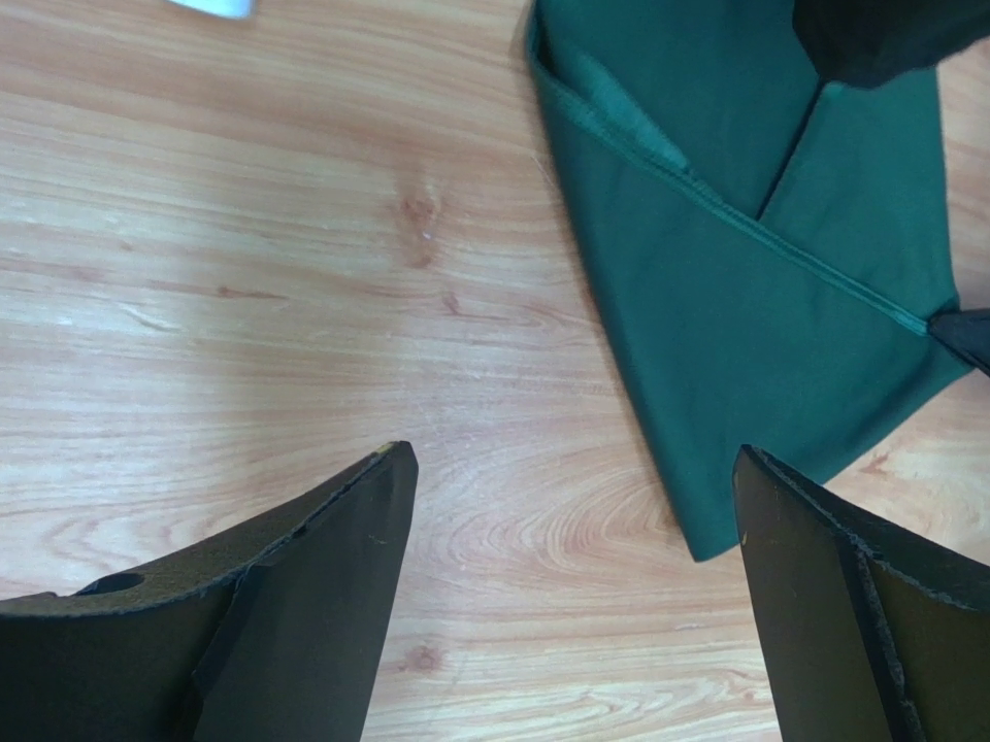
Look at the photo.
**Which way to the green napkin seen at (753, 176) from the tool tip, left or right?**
Right.

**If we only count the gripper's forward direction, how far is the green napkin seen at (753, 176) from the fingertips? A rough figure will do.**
7 in.

